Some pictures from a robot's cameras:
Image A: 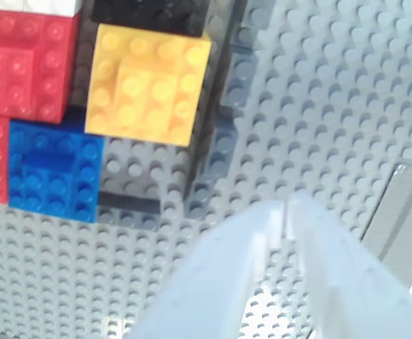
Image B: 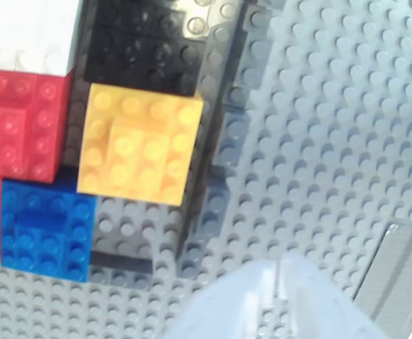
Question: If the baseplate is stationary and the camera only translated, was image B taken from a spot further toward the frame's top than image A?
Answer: yes

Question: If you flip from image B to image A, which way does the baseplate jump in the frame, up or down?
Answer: up

